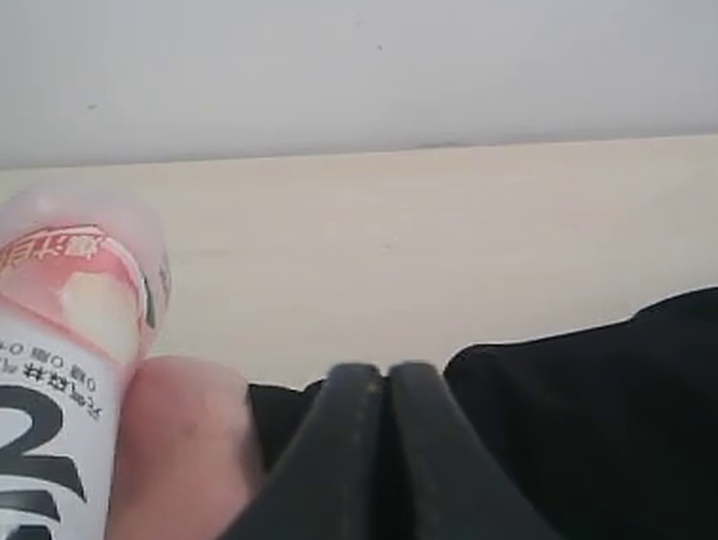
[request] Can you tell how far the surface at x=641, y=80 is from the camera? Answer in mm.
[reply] around 725 millimetres
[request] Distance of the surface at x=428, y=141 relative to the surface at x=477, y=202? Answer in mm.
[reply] around 107 millimetres
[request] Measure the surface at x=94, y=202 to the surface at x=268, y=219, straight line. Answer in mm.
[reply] around 292 millimetres
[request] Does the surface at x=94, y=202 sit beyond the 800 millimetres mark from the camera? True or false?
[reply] false
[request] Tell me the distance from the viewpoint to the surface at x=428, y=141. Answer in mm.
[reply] around 725 millimetres
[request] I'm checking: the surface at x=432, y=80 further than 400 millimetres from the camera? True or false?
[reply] true
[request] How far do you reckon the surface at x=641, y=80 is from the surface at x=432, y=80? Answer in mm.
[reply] around 171 millimetres
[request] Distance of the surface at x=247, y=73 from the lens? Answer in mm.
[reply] around 671 millimetres
